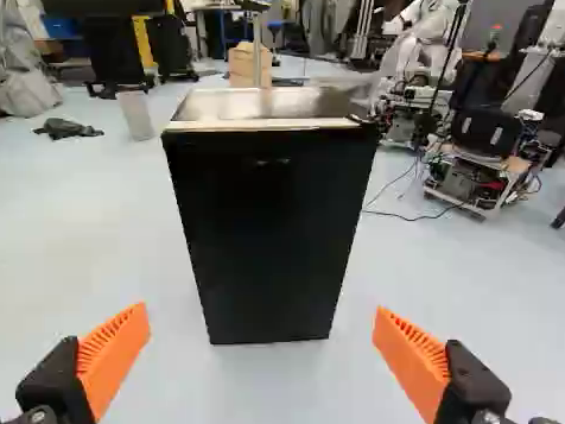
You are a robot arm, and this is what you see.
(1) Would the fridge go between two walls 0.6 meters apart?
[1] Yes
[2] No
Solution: 1
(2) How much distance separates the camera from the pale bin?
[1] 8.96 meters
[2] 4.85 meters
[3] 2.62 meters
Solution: 3
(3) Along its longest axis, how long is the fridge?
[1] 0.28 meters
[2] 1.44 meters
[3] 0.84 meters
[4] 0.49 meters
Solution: 3
